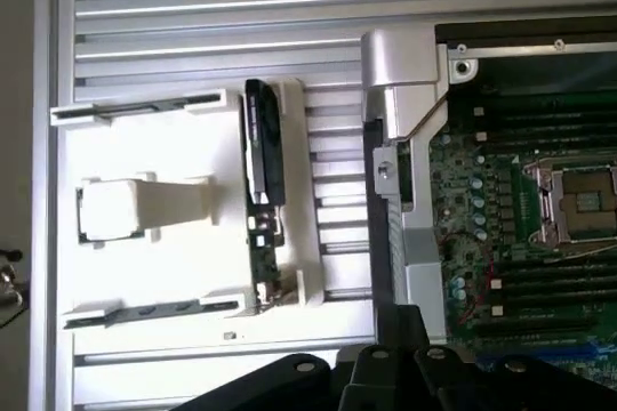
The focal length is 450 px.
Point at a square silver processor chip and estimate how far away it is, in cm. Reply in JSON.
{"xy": [587, 192], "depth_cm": 36.9}
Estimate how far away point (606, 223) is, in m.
0.366
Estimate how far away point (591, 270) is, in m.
0.362
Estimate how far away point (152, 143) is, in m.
0.385
